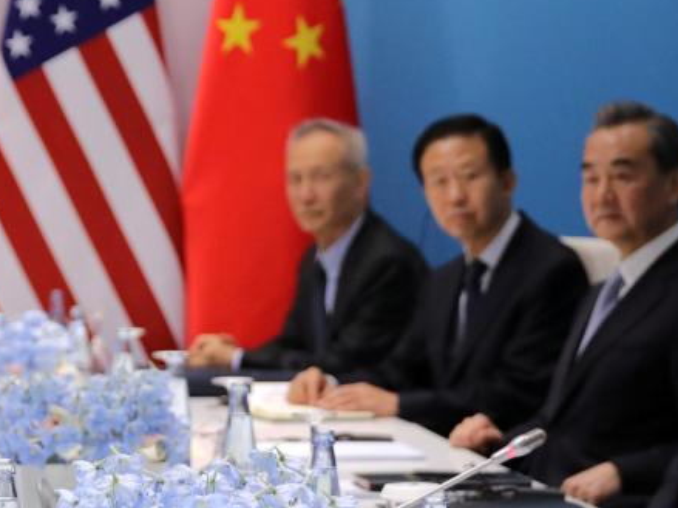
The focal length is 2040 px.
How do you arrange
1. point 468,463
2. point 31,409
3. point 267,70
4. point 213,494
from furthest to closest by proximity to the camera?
point 267,70 → point 468,463 → point 31,409 → point 213,494

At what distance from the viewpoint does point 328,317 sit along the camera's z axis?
6869 millimetres

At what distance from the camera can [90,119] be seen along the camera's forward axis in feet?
23.9

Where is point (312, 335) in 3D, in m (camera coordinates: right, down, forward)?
(-0.09, 0.28, 6.95)

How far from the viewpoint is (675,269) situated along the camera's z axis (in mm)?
5188

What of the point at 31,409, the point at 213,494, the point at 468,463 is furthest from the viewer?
the point at 468,463

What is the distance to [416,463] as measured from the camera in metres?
4.51

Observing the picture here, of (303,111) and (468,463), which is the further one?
(303,111)

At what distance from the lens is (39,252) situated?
7272 mm

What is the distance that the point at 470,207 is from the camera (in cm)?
630

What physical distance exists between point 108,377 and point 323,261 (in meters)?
3.36

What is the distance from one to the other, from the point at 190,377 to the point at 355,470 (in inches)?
78.8

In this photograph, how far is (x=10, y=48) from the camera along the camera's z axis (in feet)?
23.8

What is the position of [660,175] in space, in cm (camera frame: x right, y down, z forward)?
(81, -20, 533)

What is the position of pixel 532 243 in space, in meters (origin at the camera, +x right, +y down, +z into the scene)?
(0.56, -0.03, 6.15)

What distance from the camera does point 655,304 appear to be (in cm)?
517

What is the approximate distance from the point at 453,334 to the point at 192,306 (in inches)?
48.3

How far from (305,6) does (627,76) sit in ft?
3.93

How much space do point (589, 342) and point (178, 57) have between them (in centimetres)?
280

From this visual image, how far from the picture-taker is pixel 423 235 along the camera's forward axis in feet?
25.3

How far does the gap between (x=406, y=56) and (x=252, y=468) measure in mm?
5348
